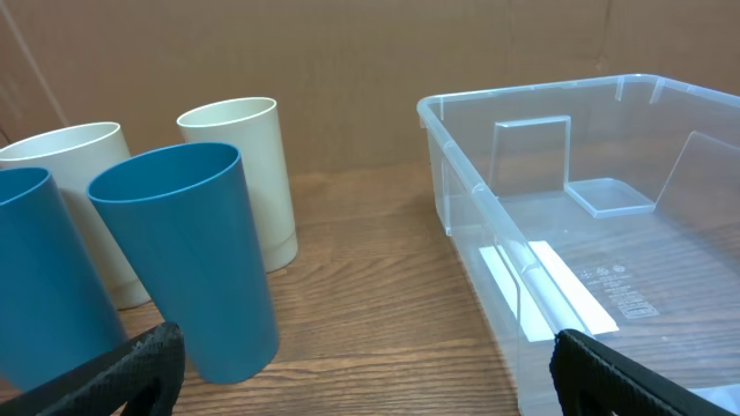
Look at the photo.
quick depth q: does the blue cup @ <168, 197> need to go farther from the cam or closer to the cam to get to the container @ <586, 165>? farther
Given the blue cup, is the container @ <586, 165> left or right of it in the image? right
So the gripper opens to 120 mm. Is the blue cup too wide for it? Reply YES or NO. NO
